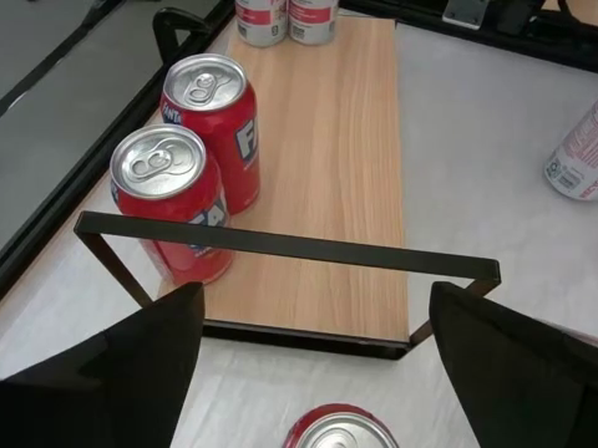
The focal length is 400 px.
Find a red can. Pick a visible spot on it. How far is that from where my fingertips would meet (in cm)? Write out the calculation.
Where the fingertips would meet: at (313, 299), depth ≈ 11.0 cm
Red can: at (207, 105), depth ≈ 24.6 cm
Ahead = object depth − fingertip depth = 24.6 − 11.0 = 13.6 cm
Right of the fingertips ≈ -5.2 cm
Down from the fingertips ≈ -9.4 cm
Distance = √(ahead² + right² + down²) = √(13.6² + (-5.2)² + (-9.4)²) = 17.3 cm
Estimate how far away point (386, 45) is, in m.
0.47
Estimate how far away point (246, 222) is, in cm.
35.0
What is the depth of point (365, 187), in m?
0.37
